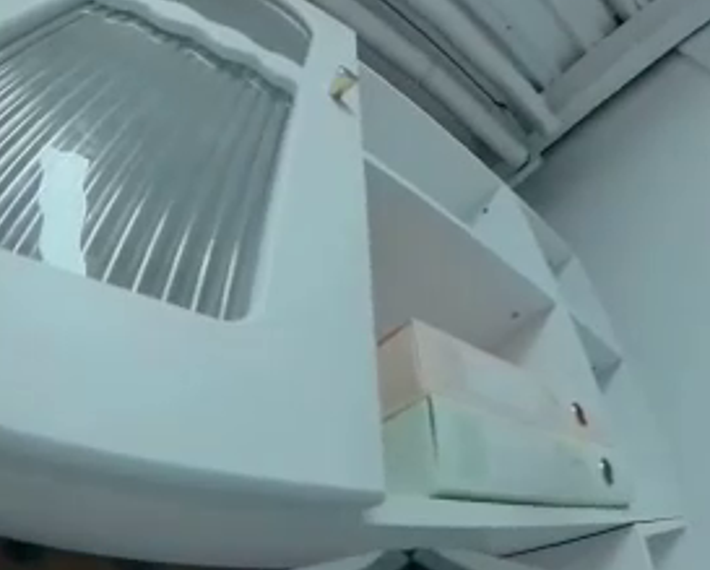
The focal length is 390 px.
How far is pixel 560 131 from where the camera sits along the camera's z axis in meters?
1.456

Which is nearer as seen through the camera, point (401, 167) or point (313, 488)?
point (313, 488)

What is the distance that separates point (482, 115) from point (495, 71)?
155mm

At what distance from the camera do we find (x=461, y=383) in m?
0.251

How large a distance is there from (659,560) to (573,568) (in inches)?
12.34

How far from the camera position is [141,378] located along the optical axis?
0.104 metres

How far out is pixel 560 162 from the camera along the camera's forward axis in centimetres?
146.1

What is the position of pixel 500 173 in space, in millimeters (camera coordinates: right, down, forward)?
(533, -432, 1417)

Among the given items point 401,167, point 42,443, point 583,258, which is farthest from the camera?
point 583,258

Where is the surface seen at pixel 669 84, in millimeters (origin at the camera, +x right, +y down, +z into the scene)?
(1125, -805, 1165)

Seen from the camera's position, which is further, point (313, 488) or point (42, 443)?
point (313, 488)

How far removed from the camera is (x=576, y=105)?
1.378 m

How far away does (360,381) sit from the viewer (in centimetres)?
15.3

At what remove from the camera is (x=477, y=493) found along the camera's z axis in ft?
0.635

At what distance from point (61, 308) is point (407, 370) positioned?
0.190 metres

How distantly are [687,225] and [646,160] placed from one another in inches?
12.78

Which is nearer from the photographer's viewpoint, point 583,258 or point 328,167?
point 328,167

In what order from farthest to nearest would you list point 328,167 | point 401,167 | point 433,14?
point 433,14
point 401,167
point 328,167

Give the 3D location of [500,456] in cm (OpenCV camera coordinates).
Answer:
(9.1, 10.6, 21.8)

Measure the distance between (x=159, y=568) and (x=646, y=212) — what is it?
1.447 meters

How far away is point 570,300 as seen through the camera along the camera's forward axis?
815 mm

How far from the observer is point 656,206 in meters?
1.044

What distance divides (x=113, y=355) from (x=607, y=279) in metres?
1.299
